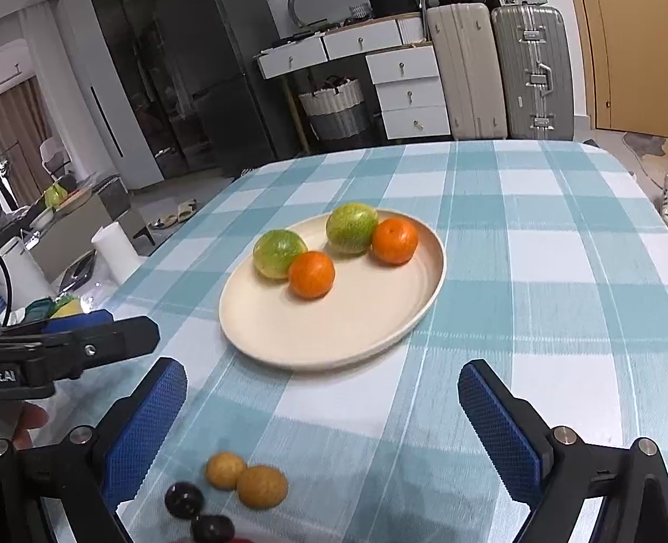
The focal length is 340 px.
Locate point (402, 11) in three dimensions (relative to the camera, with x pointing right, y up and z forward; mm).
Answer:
(341, 1241, 1256)

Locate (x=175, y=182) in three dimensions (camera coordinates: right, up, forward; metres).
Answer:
(-1.384, 0.777, 2.673)

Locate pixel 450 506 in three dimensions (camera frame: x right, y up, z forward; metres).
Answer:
(0.062, -0.122, 0.139)

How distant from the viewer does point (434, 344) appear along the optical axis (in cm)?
22.8

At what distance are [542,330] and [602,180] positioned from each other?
0.28 meters

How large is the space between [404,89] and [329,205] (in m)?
1.37

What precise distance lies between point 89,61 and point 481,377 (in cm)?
349.4

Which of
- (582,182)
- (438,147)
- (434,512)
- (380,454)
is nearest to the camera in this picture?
(434,512)

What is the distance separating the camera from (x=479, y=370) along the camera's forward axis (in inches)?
4.05

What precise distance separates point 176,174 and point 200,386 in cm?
280.8

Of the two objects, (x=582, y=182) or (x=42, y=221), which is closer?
(x=582, y=182)

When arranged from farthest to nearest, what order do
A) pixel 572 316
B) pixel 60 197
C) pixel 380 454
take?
pixel 60 197
pixel 572 316
pixel 380 454

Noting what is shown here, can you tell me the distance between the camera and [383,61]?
1.42m

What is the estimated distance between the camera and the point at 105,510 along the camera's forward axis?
1.68 inches

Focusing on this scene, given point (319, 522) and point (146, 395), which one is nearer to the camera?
point (146, 395)

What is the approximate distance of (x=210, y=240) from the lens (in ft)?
1.53

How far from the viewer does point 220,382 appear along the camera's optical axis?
251mm

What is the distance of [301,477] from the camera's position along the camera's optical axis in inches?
6.87

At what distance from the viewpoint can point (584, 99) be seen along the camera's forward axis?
4.638 feet

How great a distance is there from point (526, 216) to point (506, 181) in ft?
0.29

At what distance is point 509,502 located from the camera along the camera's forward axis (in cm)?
12.9

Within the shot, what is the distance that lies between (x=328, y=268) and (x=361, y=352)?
0.10m

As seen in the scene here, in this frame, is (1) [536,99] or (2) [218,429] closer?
(2) [218,429]
